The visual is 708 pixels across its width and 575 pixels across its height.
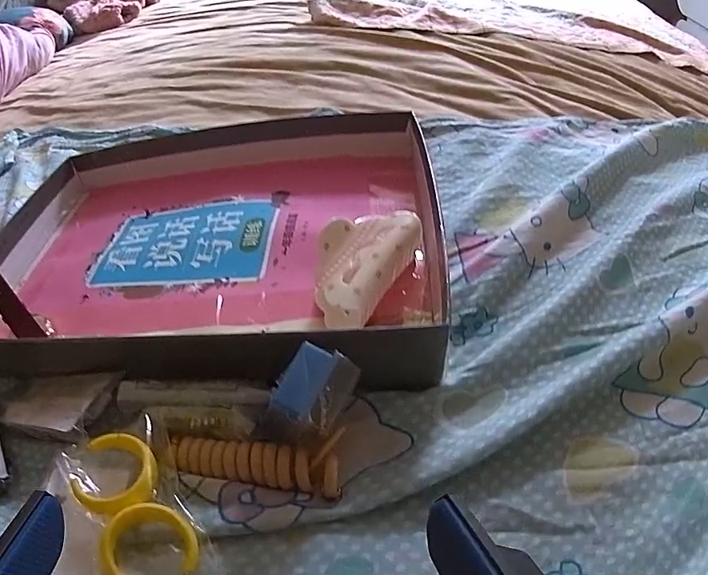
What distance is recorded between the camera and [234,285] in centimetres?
27.7

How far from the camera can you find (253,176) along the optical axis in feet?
1.220

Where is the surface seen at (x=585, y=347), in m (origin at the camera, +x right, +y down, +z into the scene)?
(0.118, 0.025, 0.228)

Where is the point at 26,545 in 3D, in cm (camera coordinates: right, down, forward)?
(-6.6, 5.2, 7.4)

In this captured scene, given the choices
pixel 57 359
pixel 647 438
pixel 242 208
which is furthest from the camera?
pixel 242 208

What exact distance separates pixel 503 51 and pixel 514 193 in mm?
380

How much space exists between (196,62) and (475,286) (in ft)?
2.067

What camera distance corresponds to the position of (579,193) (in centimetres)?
29.8

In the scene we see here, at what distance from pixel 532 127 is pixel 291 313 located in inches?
10.92

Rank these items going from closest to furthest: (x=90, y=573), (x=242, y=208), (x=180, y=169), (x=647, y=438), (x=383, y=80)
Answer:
(x=90, y=573)
(x=647, y=438)
(x=242, y=208)
(x=180, y=169)
(x=383, y=80)

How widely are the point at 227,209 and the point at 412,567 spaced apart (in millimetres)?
261

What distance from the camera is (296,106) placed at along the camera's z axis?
494 mm

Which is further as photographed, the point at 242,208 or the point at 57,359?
the point at 242,208

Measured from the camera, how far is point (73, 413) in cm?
19.3

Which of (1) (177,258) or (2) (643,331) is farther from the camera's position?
(1) (177,258)

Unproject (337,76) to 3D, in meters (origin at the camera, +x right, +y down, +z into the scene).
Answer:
(-0.009, -0.253, 0.551)

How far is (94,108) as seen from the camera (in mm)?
604

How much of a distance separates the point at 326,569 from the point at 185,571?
0.170ft

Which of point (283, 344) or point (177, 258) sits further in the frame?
point (177, 258)

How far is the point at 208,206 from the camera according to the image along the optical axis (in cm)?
34.2

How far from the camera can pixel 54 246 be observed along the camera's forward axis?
33.7cm

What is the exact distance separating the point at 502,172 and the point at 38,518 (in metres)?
0.336

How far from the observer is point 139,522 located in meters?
0.153
